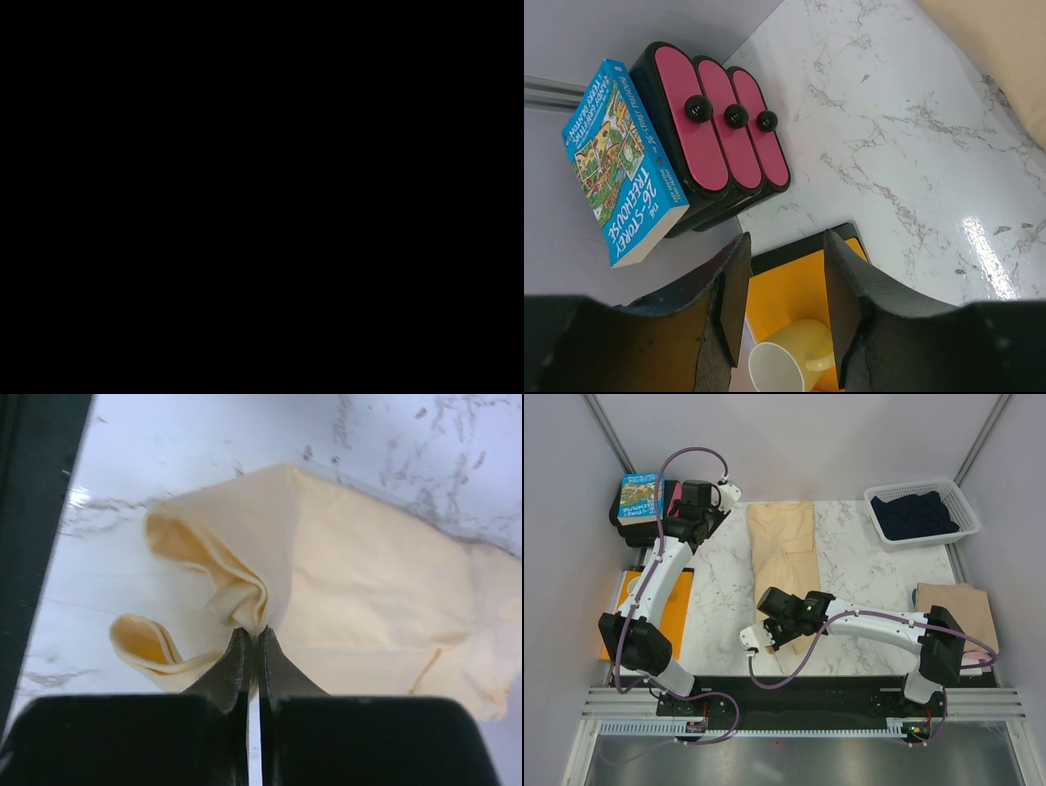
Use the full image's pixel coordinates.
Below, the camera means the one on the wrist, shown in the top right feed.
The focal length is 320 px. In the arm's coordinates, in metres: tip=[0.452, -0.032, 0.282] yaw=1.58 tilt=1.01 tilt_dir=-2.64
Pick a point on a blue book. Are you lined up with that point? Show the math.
Blue book: at (614, 163)
Where the gripper would land, going straight down: (930, 205)
Error right in the picture ≈ -0.278 m
Error up in the picture ≈ 0.050 m
Picture right, in the arm's axes = (cos(yaw), sin(yaw)) = (cos(1.58), sin(1.58)) = (-0.009, 1.000)
Picture up, in the arm's axes = (-sin(yaw), cos(yaw)) = (-1.000, -0.009)
Move = error right * picture right + error up * picture up = -0.278 * (-0.009, 1.000) + 0.050 * (-1.000, -0.009) = (-0.047, -0.278) m
Goal = tip + move = (0.452, -0.032) + (-0.047, -0.278) = (0.405, -0.310) m
Distance to move = sqrt((-0.047)^2 + (-0.278)^2) = 0.282 m
Lined up (within 0.02 m)? 0.282 >= 0.02, so no
